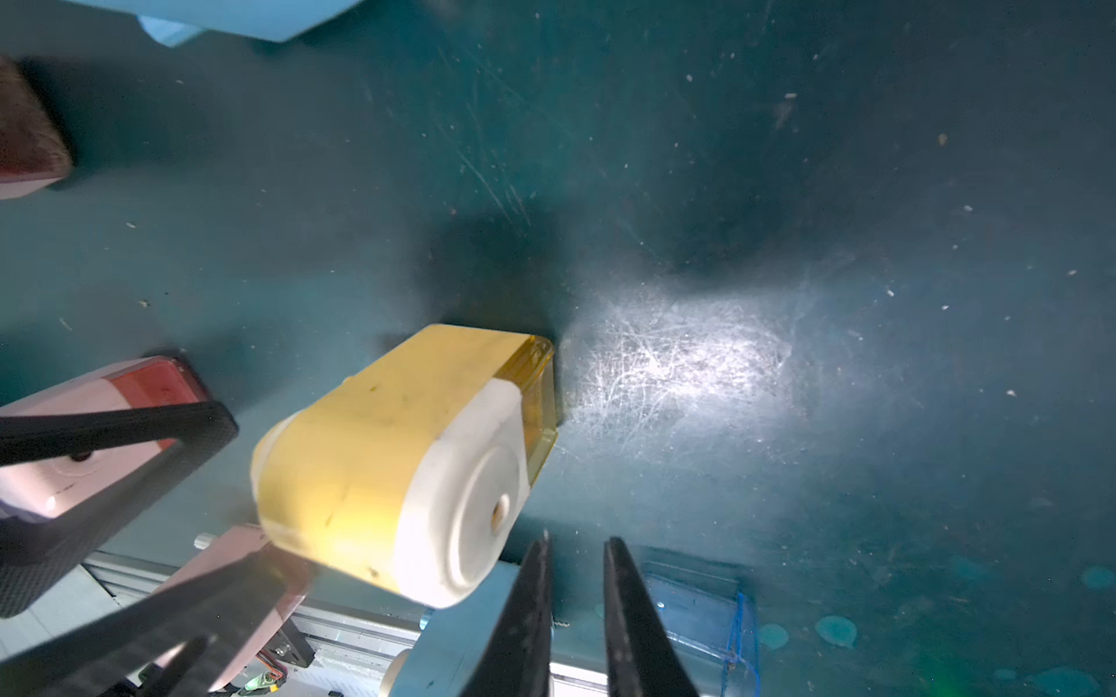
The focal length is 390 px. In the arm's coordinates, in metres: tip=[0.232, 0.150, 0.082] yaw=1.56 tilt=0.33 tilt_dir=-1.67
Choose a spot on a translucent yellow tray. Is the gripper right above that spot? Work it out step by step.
Translucent yellow tray: at (540, 399)
Going straight down, the gripper lands at: (624, 400)
Offset right in the picture ≈ -0.027 m
Offset up in the picture ≈ 0.008 m
Picture right, in the arm's axes = (cos(yaw), sin(yaw)) = (cos(1.56), sin(1.56)) = (0.011, 1.000)
Picture up, in the arm's axes = (-sin(yaw), cos(yaw)) = (-1.000, 0.011)
Move = offset right × picture right + offset up × picture up = -0.027 × (0.011, 1.000) + 0.008 × (-1.000, 0.011) = (-0.008, -0.027) m
New position = tip + move = (0.232, 0.150) + (-0.008, -0.027) = (0.224, 0.123) m
Distance to move = √((-0.008)² + (-0.027)²) = 0.028 m
Lined up (within 0.02 m)? 0.028 ≥ 0.02, so no
